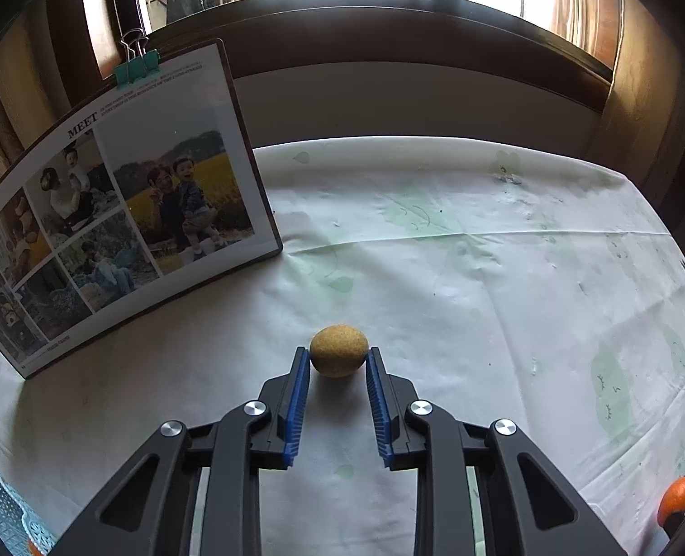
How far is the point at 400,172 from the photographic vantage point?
226mm

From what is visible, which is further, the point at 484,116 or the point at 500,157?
the point at 484,116

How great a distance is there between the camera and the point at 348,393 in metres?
0.126

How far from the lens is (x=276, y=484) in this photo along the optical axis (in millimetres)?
99

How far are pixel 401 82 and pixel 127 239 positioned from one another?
49.2cm

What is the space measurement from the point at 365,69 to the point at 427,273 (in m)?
0.427

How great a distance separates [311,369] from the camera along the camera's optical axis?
0.134 meters

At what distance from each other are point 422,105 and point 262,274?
468mm

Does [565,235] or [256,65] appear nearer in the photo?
[565,235]

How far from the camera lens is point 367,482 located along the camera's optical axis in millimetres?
100

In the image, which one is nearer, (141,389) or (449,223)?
(141,389)

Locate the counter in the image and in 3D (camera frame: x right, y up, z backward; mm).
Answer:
[473,284], at (82, -3, -159)

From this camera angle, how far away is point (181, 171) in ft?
0.421

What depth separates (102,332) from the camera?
148mm

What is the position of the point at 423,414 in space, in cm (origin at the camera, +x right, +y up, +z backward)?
(2.4, -4.1, -7.3)

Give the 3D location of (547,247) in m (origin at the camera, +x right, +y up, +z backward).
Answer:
(0.162, 0.025, -0.176)

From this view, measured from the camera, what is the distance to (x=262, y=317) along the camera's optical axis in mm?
153

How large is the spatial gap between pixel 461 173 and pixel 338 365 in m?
0.208
